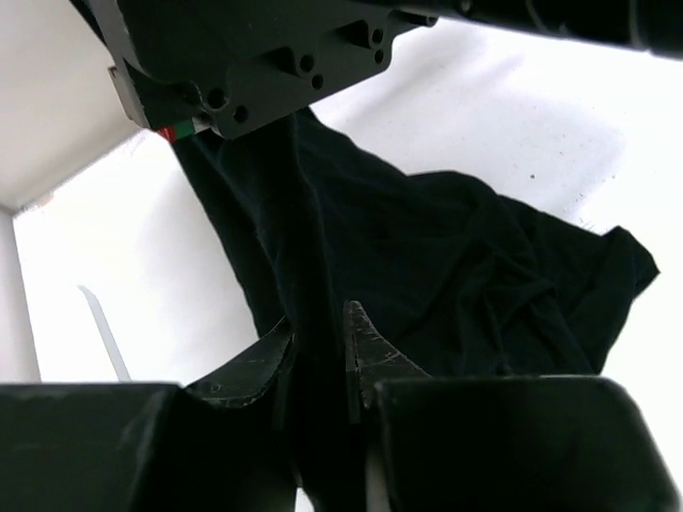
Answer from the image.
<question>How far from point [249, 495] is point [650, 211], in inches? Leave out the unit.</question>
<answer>17.0</answer>
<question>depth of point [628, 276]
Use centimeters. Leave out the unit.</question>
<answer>34.2</answer>
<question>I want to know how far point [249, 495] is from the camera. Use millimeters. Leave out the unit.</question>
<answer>64</answer>
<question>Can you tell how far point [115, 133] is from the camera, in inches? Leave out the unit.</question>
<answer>23.5</answer>
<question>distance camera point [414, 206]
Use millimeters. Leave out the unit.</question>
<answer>387</answer>
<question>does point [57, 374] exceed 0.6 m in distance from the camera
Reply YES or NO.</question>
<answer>NO</answer>
